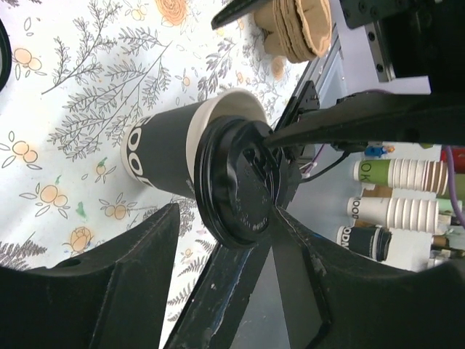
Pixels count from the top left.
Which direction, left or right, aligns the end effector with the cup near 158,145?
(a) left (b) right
a
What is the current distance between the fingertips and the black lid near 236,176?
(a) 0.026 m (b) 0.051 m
a
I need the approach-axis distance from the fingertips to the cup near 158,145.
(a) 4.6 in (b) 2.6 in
b
